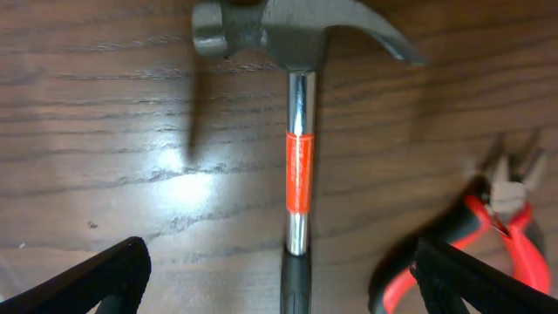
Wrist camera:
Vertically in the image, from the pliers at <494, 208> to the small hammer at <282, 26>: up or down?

up

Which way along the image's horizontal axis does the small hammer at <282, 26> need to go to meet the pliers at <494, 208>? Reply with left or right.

right

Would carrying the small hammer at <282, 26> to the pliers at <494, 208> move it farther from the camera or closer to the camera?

farther

